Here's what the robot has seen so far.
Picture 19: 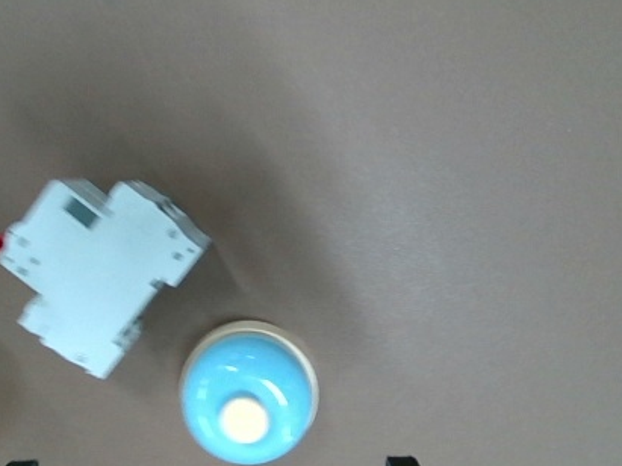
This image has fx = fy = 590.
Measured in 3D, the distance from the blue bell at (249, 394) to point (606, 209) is 181 mm.
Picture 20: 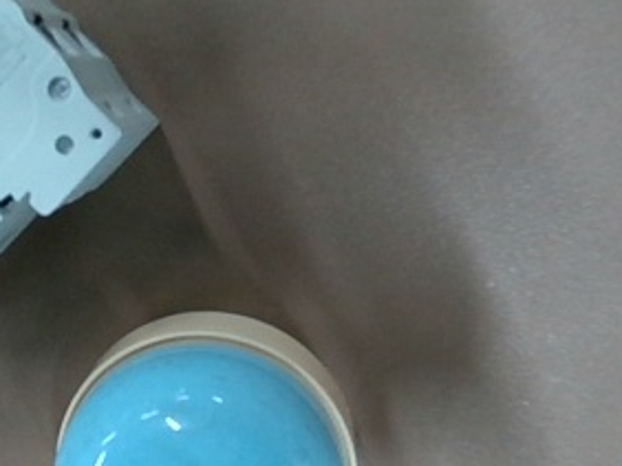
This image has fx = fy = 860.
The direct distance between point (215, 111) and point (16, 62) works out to 46 mm.
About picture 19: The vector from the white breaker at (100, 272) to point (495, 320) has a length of 181 mm.
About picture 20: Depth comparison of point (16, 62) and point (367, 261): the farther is point (367, 261).
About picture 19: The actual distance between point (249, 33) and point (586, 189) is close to 167 mm.
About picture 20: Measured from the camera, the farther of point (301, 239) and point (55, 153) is point (301, 239).
